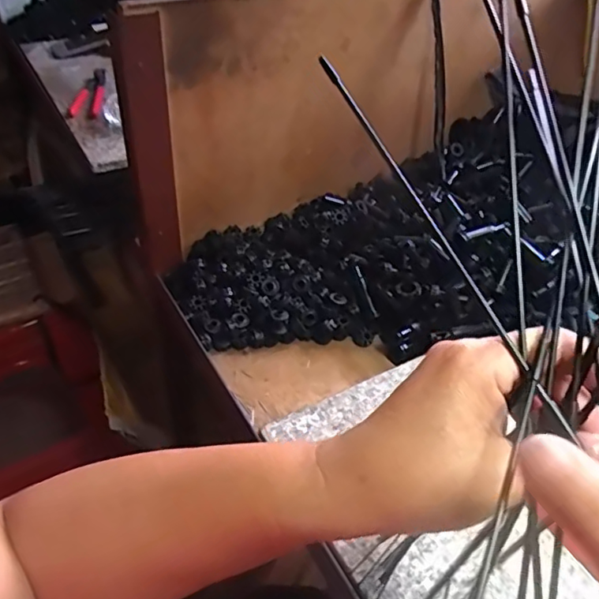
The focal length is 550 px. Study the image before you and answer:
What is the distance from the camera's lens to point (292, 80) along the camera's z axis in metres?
0.57

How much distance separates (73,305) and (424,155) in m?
0.68

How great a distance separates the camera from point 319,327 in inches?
23.14

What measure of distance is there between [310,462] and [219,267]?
0.39 metres

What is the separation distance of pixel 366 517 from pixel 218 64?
43.8 centimetres

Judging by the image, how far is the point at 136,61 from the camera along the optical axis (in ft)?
1.59

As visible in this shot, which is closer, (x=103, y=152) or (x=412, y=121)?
(x=412, y=121)

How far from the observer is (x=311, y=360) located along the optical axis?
1.860 ft

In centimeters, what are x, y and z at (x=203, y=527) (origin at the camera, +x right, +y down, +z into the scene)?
(-4.4, 10.4, 24.6)

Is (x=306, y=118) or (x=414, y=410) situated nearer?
(x=414, y=410)

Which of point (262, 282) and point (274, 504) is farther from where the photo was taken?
point (262, 282)

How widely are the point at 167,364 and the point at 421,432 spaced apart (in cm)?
82.6

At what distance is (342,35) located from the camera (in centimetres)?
57.8

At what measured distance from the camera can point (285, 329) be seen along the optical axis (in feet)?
1.88

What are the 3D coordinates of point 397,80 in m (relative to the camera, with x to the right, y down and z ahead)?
(0.116, -0.262, 0.667)

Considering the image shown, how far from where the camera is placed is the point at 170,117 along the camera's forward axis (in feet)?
1.72

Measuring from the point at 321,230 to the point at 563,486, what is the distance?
51.1 cm

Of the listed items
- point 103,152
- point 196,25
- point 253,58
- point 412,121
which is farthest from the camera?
point 103,152

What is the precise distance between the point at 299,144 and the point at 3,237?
0.82 m

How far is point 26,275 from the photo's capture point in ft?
3.43

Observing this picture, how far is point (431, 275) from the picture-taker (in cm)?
58.6

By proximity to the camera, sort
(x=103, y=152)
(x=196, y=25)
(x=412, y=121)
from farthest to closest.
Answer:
(x=103, y=152) > (x=412, y=121) > (x=196, y=25)

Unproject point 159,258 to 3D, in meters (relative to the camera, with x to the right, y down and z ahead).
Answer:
(-0.163, -0.048, 0.629)
